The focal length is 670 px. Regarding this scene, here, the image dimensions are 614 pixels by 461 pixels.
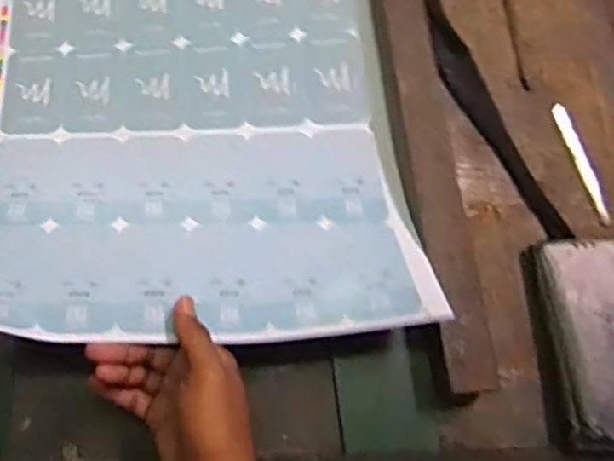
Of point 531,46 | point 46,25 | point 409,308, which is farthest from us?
point 531,46

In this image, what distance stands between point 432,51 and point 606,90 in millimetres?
165

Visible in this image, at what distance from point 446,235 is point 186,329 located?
220mm

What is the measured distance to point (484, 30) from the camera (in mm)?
647

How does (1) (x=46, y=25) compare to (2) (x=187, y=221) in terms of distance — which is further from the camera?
(1) (x=46, y=25)

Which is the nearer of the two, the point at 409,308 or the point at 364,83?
the point at 409,308

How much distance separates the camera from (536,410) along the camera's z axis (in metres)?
0.558

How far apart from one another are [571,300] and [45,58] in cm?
49.4

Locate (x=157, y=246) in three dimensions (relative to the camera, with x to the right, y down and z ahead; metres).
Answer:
(-0.118, 0.012, 0.510)

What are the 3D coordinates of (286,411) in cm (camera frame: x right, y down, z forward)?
(-2.0, 13.7, 53.8)

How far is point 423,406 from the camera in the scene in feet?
1.829

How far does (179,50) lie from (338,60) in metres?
0.149

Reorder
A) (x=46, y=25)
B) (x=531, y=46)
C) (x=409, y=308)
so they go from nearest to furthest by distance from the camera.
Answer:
1. (x=409, y=308)
2. (x=46, y=25)
3. (x=531, y=46)

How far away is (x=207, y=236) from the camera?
52.7 centimetres

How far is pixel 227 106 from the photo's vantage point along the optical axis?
0.598 meters

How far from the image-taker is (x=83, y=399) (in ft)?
1.723

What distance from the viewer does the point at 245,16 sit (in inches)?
24.60

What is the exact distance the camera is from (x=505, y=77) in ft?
2.077

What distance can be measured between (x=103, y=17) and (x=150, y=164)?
0.170 meters

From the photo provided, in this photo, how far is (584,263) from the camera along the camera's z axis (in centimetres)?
58.2

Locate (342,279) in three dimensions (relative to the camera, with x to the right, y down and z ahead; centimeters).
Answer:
(2.3, 3.5, 52.5)

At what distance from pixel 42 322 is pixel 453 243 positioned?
315 millimetres
